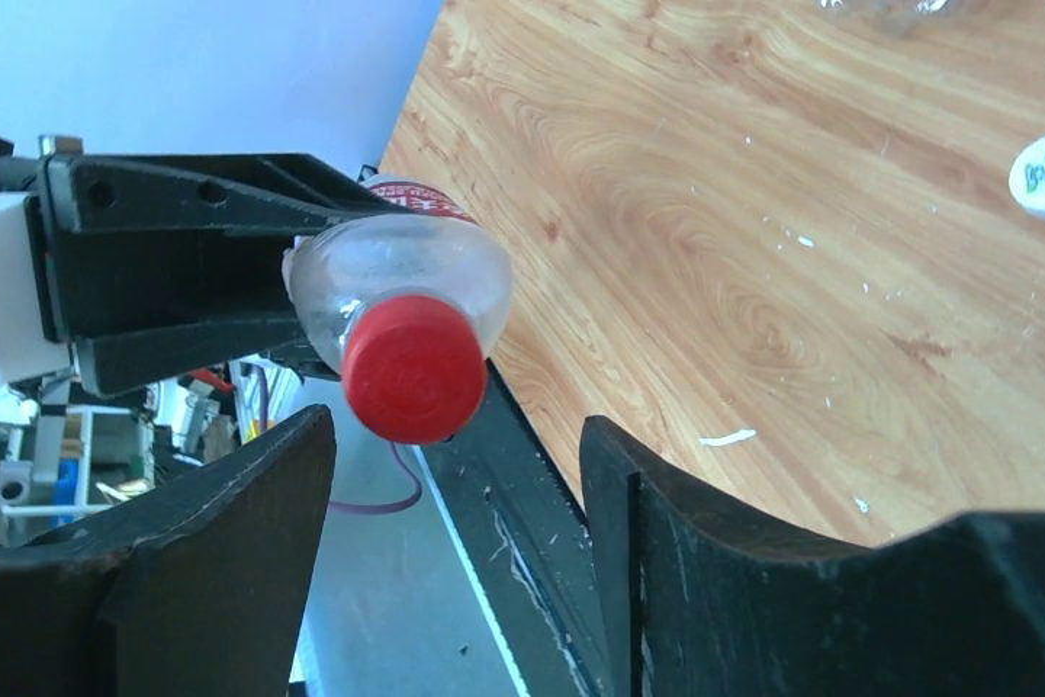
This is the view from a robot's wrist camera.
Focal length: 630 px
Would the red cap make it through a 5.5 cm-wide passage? yes
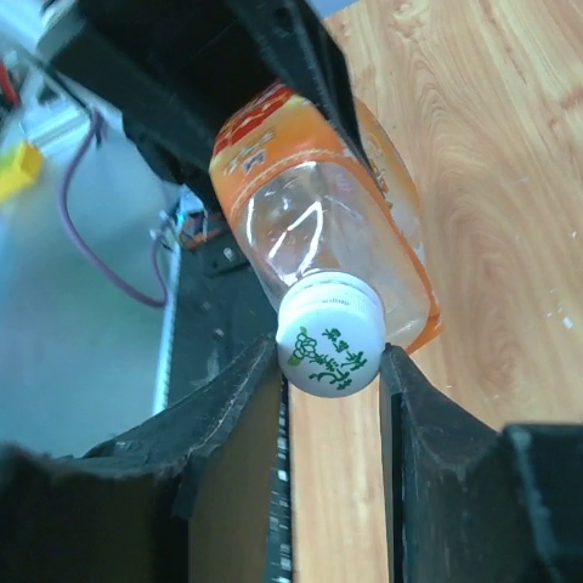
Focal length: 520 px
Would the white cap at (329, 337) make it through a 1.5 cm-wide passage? no
